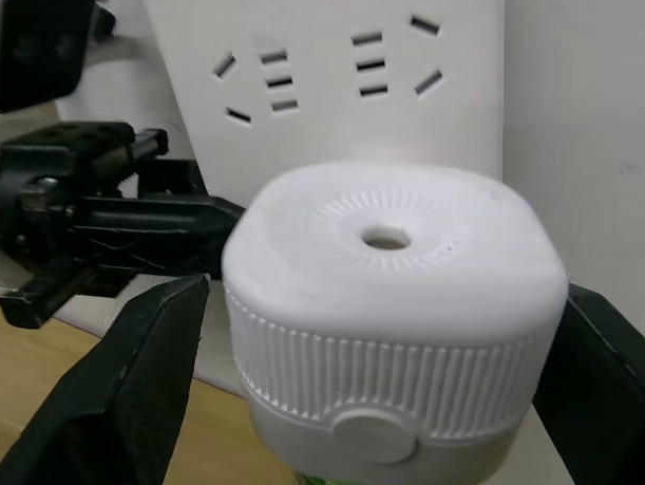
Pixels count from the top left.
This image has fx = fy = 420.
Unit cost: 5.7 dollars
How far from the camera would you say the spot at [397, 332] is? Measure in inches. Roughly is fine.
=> 2
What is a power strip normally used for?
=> It is used to plug several electrical devices into one power source.
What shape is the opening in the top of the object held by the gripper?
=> Round
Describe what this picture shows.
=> A white plastic object with ribbed sides sits between black gripper fingers, with a white multi-socket power strip and another black mechanical device behind it.
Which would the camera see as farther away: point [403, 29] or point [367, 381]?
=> point [403, 29]
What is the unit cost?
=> 5.7 dollars
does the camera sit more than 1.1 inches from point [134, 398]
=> Yes.
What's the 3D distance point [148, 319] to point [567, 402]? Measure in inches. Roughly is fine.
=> 3
